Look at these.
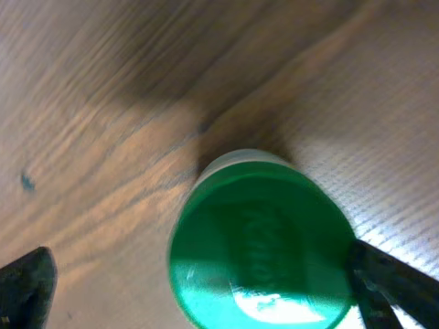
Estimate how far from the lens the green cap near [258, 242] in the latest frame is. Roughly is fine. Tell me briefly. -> Roughly 10 centimeters.
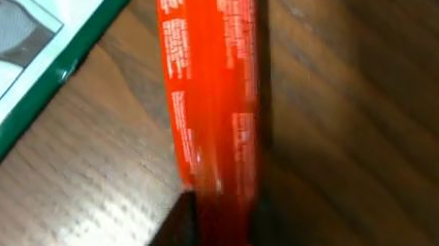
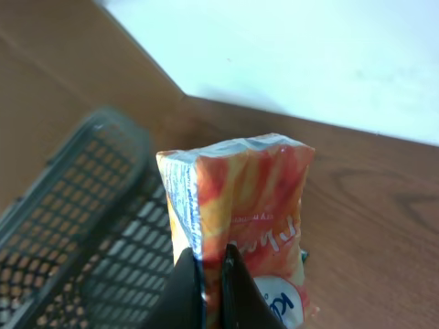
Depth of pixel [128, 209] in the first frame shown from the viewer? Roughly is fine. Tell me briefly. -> About 20 centimeters.
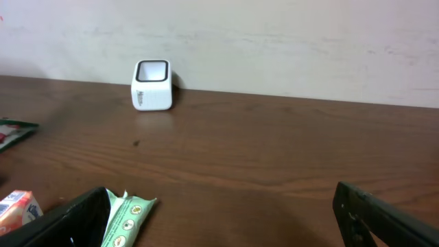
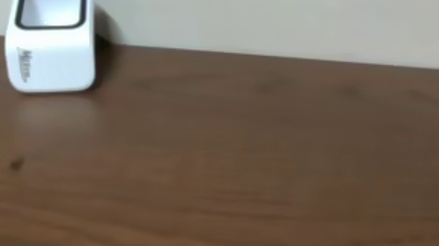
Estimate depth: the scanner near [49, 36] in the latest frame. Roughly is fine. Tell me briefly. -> The depth is 47 centimeters.
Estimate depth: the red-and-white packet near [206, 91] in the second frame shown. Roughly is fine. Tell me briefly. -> The depth is 8 centimeters.
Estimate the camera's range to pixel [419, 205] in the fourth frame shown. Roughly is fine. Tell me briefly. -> That's 30 centimeters.
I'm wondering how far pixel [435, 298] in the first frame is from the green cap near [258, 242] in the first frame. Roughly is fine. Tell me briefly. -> About 5 centimeters, straight-line.
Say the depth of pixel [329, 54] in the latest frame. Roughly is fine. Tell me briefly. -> I'd say 60 centimeters.
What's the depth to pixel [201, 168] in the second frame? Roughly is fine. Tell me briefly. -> It's about 8 centimeters away.
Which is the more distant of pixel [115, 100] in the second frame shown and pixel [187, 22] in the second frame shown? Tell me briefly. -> Pixel [115, 100] in the second frame shown is the more distant one.
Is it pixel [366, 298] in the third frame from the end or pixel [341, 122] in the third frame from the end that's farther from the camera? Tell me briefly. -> Pixel [341, 122] in the third frame from the end, I'd say.
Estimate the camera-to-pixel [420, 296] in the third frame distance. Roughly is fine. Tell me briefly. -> 39 centimeters, roughly.
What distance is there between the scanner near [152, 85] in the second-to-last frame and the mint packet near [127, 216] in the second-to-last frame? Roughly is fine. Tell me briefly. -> 31 centimeters or so.
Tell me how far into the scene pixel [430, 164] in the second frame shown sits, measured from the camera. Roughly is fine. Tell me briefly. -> Its depth is about 10 centimeters.
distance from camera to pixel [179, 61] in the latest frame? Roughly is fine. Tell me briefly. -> Close to 58 centimeters.
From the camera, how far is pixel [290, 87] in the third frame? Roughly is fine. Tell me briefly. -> Looks like 59 centimeters.
